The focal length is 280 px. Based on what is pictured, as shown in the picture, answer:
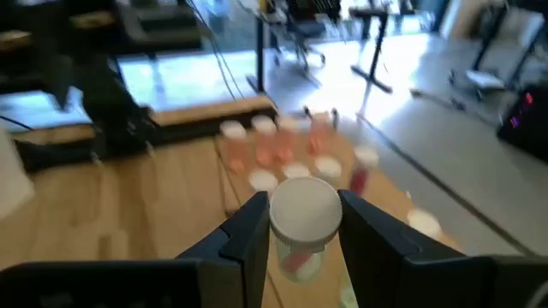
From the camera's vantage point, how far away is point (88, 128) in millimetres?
696

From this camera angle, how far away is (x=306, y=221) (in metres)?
0.090

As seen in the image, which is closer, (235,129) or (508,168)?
(235,129)

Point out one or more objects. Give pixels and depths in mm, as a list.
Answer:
- medicine bottle (305, 217): 90 mm

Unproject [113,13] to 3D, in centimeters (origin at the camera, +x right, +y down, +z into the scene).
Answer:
(-14.3, -12.1, 23.5)

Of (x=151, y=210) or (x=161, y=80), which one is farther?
(x=161, y=80)

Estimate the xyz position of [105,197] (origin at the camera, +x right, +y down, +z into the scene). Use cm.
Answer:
(-33.0, 8.2, 52.1)

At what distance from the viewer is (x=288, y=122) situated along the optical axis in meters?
0.361

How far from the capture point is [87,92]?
53.3cm

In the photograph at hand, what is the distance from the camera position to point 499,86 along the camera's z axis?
2886 mm

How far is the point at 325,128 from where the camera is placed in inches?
15.85

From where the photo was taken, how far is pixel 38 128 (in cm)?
68.8

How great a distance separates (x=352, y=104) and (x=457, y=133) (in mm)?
937

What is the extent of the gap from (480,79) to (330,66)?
1.644 m

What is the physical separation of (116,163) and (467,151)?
2400mm

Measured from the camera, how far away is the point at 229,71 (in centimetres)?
318.9

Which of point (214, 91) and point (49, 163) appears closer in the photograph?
point (49, 163)

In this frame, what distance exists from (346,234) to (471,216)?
1.911 m
